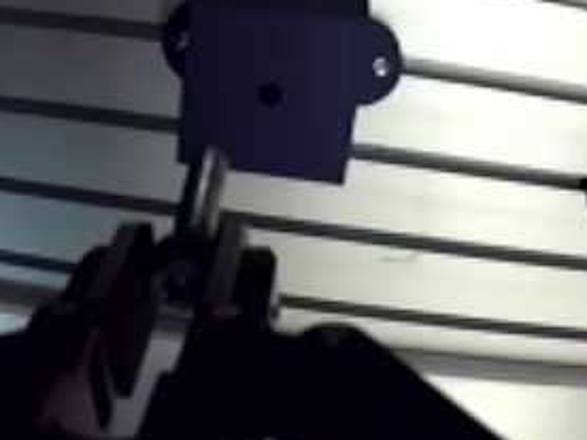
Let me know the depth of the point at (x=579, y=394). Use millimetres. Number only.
481

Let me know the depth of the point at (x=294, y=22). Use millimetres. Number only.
323

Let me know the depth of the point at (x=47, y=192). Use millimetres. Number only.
453

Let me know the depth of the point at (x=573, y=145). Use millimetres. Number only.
415

